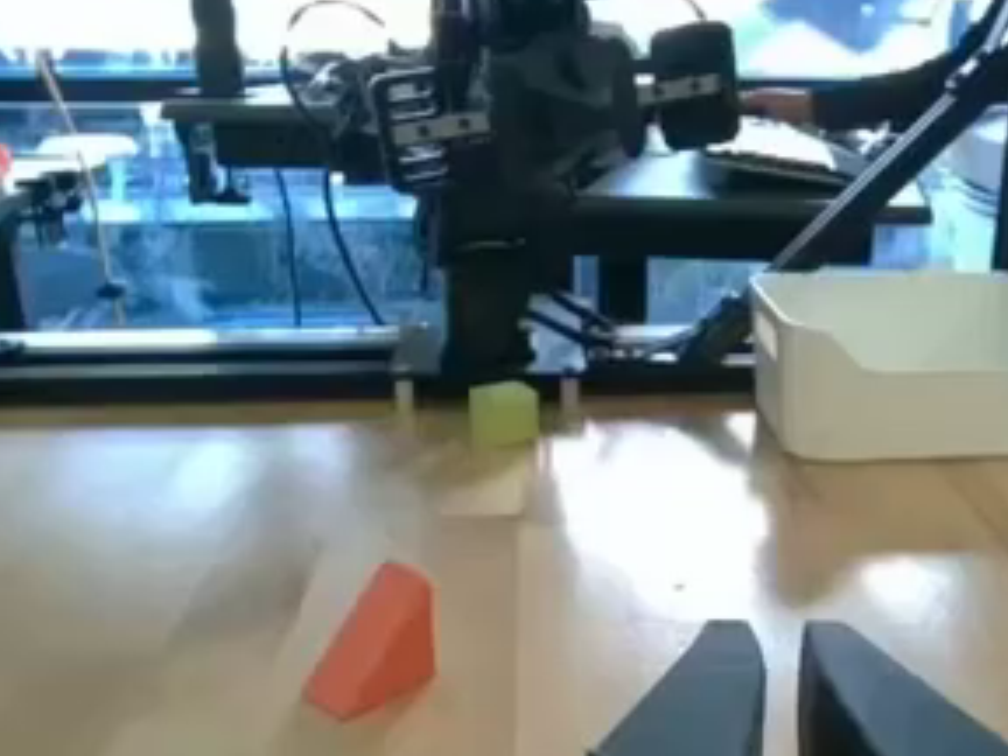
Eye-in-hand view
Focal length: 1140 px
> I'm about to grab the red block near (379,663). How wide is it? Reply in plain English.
The breadth of the red block near (379,663) is about 0.040 meters.
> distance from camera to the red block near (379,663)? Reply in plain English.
In this image, the depth of the red block near (379,663) is roughly 0.421 meters.
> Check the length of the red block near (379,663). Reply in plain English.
At full length, the red block near (379,663) measures close to 0.059 meters.
